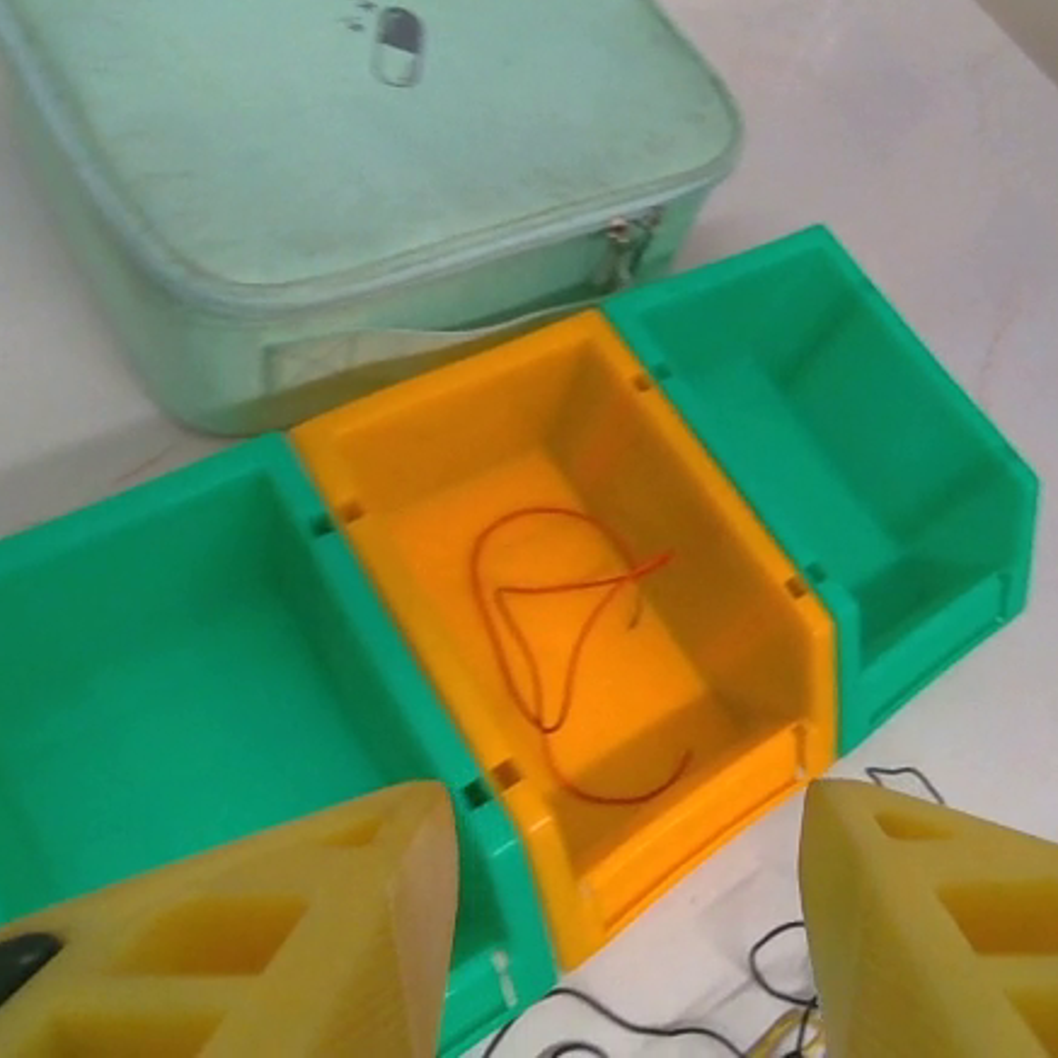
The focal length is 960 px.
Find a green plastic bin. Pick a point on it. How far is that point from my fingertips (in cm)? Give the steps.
Where the fingertips would meet: pixel (627, 829), depth ≈ 9.4 cm
Green plastic bin: pixel (882, 478), depth ≈ 41.8 cm
Forward = object depth - fingertip depth = 41.8 - 9.4 = 32.4 cm
Right of the fingertips ≈ 11.7 cm
Down from the fingertips ≈ -3.4 cm
Total distance = √(forward² + right² + down²) = √(32.4² + 11.7² + (-3.4)²) = 34.6 cm
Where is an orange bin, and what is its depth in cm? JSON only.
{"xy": [531, 463], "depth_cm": 39.3}
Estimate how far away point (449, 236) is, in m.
0.329
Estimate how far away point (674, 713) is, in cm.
36.0
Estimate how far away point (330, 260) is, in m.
0.309
